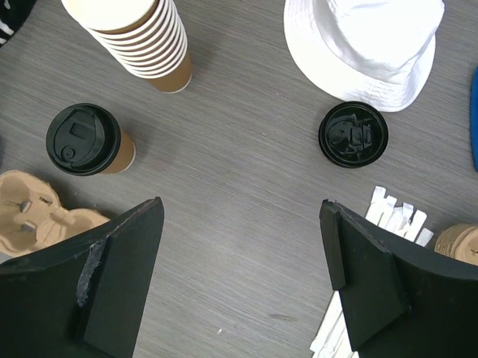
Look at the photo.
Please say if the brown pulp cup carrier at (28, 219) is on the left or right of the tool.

Left, as far as I can tell.

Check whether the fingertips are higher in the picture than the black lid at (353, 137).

No.

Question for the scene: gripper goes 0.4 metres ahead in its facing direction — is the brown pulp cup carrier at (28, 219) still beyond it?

no

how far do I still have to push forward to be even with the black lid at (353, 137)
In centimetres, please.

Close to 23.5 centimetres.

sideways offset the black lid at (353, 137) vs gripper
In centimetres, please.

14.6 centimetres to the right, more or less.

